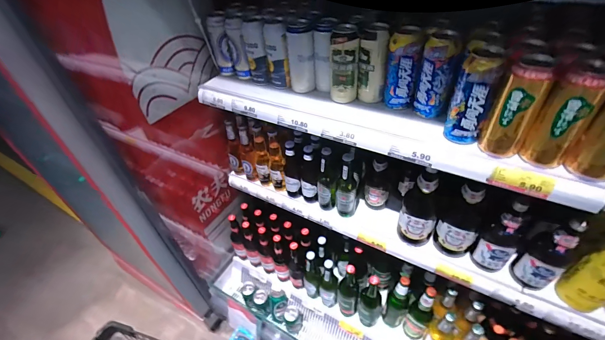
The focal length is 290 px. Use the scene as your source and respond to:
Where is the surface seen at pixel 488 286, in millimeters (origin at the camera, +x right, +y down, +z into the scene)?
(470, 294, 722)

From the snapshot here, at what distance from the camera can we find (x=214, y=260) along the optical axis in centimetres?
133.6

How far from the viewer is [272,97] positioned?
78.9cm

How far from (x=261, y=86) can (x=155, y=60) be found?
0.29 metres

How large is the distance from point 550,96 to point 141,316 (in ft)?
7.05

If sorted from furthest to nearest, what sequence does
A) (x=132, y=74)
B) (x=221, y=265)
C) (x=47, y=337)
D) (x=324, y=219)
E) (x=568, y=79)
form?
(x=47, y=337) → (x=221, y=265) → (x=324, y=219) → (x=132, y=74) → (x=568, y=79)

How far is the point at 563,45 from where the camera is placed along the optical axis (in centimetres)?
47.6

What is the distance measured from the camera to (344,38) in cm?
61.8

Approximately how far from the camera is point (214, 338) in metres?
1.52

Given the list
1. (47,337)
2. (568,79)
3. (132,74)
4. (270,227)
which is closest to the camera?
(568,79)

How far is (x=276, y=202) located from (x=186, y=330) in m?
1.09

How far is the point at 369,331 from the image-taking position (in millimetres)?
1074

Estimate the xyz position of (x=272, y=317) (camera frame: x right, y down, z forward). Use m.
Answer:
(-0.122, 0.602, 1.169)

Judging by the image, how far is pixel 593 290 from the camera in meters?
0.60

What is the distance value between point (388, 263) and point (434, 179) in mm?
521

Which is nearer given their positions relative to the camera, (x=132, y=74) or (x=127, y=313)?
(x=132, y=74)

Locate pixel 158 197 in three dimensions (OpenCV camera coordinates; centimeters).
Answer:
(-67.8, 12.8, 134.5)

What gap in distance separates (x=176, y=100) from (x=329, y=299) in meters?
0.87

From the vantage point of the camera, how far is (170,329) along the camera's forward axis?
157.0 cm

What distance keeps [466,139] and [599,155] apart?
7.21 inches

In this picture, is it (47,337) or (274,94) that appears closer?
(274,94)

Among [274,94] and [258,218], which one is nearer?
[274,94]

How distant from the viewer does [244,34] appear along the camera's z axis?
2.469 feet
